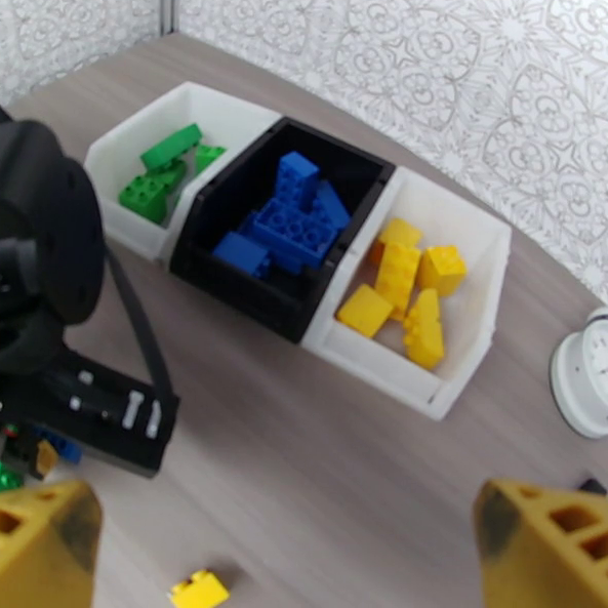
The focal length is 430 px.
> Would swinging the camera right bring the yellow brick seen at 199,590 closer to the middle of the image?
No
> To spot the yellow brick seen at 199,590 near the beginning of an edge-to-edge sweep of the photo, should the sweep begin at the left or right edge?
Left
